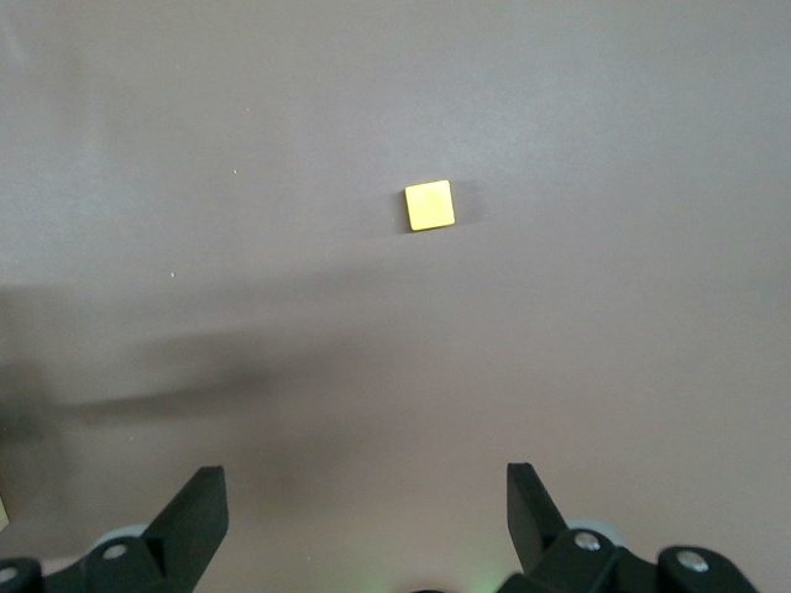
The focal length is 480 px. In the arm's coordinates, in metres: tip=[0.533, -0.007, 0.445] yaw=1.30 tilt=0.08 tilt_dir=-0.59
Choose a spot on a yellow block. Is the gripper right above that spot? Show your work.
Yellow block: at (428, 206)
Where the gripper would land: (394, 279)
Offset right in the image ≈ 0.039 m
Offset up in the image ≈ 0.090 m
Image right, in the arm's axes = (cos(yaw), sin(yaw)) = (cos(1.30), sin(1.30)) = (0.267, 0.964)
Image up, in the arm's axes = (-sin(yaw), cos(yaw)) = (-0.964, 0.267)
Move = offset right × image right + offset up × image up = 0.039 × (0.267, 0.964) + 0.090 × (-0.964, 0.267) = (-0.076, 0.062) m
Target = tip + move = (0.533, -0.007) + (-0.076, 0.062) = (0.457, 0.055) m
Distance to move = √((-0.076)² + 0.062²) = 0.098 m
Lined up (within 0.02 m)? 0.098 ≥ 0.02, so no
